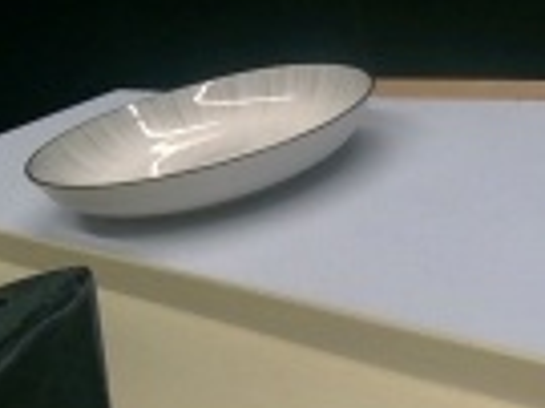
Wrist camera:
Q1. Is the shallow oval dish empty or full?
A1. The dish looks empty.

Q2. Compared with pixel (78, 260), is the ribbed white plate at (207, 139) closer to the camera? Answer in JSON.
A2. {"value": false}

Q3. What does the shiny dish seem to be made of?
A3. Glazed ceramic or porcelain

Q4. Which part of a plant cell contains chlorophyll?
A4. The chloroplasts

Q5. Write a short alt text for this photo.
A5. A shallow, dark-rimmed white dish sits near the edge of a pale tabletop.

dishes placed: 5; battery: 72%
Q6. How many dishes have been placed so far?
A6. So far, 5 dishes have been placed.

